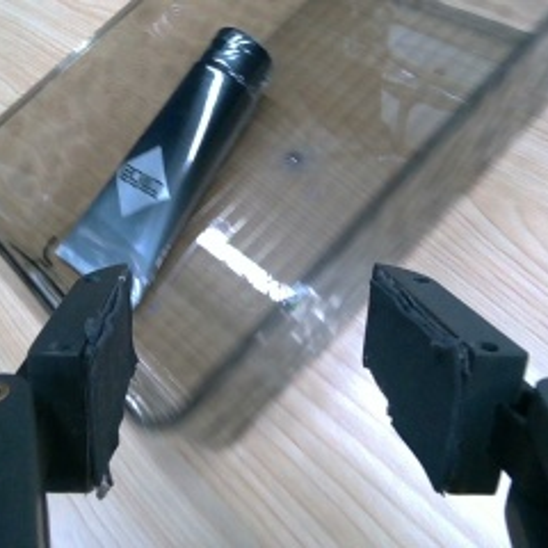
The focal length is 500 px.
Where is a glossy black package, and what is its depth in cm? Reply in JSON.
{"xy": [124, 231], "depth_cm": 24.7}
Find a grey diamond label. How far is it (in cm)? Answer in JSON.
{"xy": [142, 181], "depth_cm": 24.6}
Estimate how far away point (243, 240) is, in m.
0.246
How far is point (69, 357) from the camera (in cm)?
6.9
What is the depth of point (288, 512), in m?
0.192
